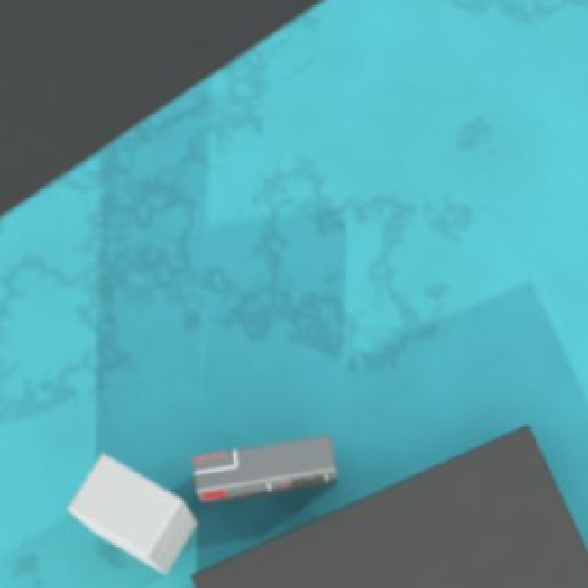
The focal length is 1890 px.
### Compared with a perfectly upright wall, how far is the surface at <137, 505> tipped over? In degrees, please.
90 degrees.

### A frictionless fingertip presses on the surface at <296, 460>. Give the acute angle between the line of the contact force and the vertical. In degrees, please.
0 degrees.

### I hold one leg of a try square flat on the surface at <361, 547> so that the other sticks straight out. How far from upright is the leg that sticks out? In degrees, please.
0 degrees.

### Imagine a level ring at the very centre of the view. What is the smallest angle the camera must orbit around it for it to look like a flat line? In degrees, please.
77 degrees.

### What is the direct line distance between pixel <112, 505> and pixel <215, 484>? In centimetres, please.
4.6 cm.

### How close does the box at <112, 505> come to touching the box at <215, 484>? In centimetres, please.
0.7 cm.

